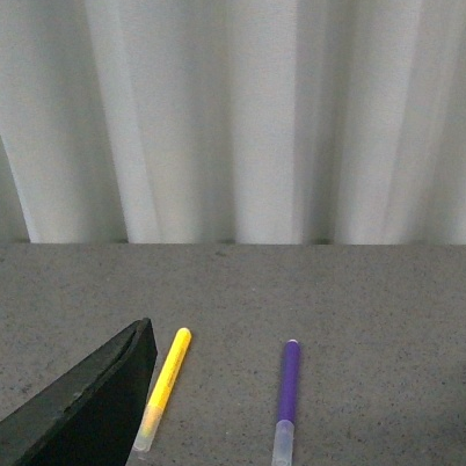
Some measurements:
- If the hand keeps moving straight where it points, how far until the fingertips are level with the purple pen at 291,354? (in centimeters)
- 26.1 centimeters
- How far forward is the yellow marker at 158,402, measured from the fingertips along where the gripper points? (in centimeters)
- 19.8 centimeters
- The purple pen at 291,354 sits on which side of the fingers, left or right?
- left
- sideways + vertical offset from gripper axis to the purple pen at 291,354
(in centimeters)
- left: 1.2 centimeters, down: 25.3 centimeters
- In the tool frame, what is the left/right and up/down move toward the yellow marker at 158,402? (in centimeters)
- left: 12.7 centimeters, down: 25.0 centimeters
